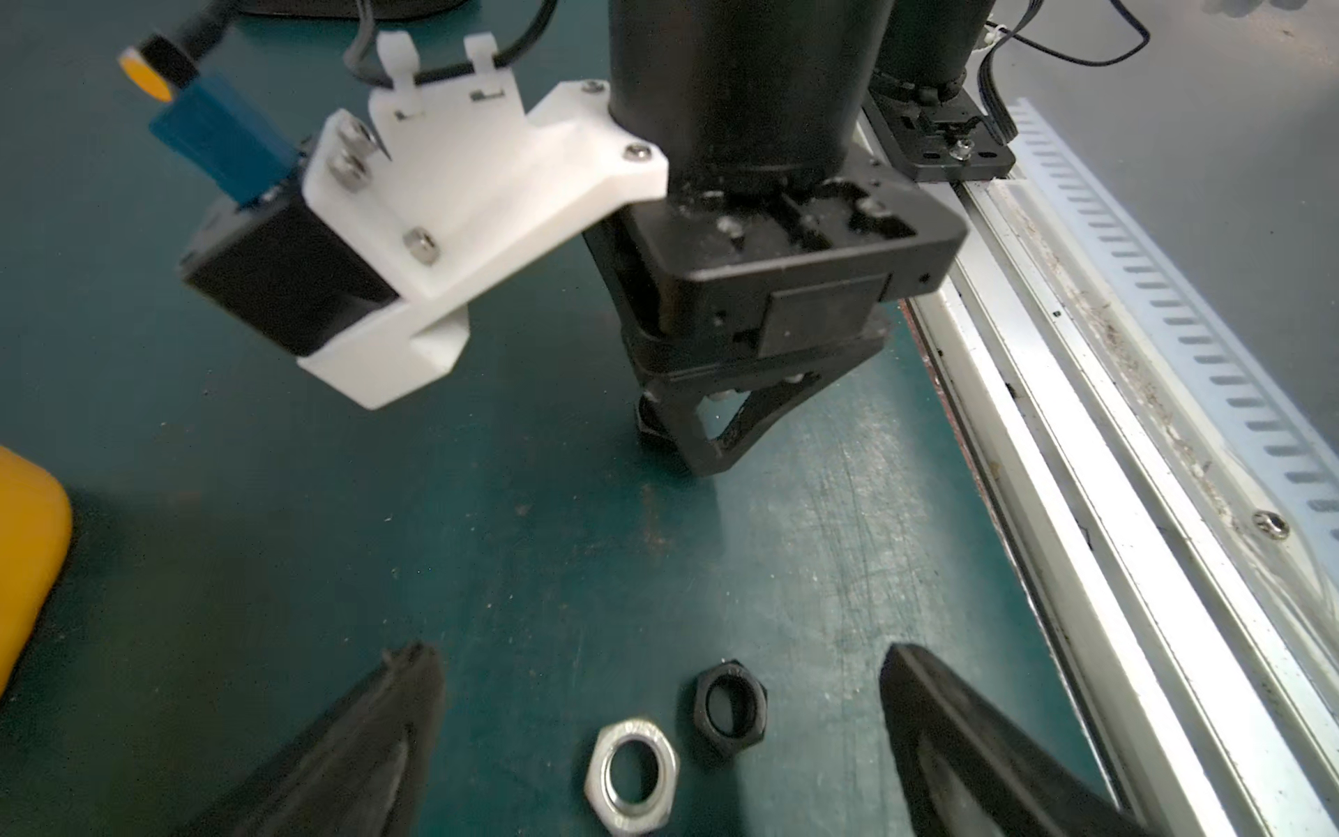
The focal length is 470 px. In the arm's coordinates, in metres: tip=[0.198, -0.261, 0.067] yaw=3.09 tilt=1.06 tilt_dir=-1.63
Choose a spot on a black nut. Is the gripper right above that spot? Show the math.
Black nut: at (727, 675)
Where the gripper would land: (660, 695)
Gap right in the picture ≈ 0.020 m
Gap up in the picture ≈ 0.004 m
Picture right, in the arm's axes = (cos(yaw), sin(yaw)) = (cos(3.09), sin(3.09)) = (-0.999, 0.052)
Picture up, in the arm's axes = (-sin(yaw), cos(yaw)) = (-0.052, -0.999)
Move = gap right × picture right + gap up × picture up = 0.020 × (-0.999, 0.052) + 0.004 × (-0.052, -0.999) = (-0.020, -0.003) m
New position = tip + move = (0.198, -0.261) + (-0.020, -0.003) = (0.178, -0.264) m
Distance to move = √((-0.020)² + (-0.003)²) = 0.02022 m
Lined up (within 0.02 m)? 0.02022 ≥ 0.02, so no
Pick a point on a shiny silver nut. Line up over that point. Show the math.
Shiny silver nut: at (616, 806)
Where the gripper would land: (660, 695)
Gap right in the picture ≈ -0.013 m
Gap up in the picture ≈ -0.025 m
Picture right, in the arm's axes = (cos(yaw), sin(yaw)) = (cos(3.09), sin(3.09)) = (-0.999, 0.052)
Picture up, in the arm's axes = (-sin(yaw), cos(yaw)) = (-0.052, -0.999)
Move = gap right × picture right + gap up × picture up = -0.013 × (-0.999, 0.052) + (-0.025) × (-0.052, -0.999) = (0.014, 0.024) m
New position = tip + move = (0.198, -0.261) + (0.014, 0.024) = (0.212, -0.237) m
Distance to move = √(0.014² + 0.024²) = 0.028 m
Lined up before the move (within 0.02 m)? 0.028 ≥ 0.02, so no
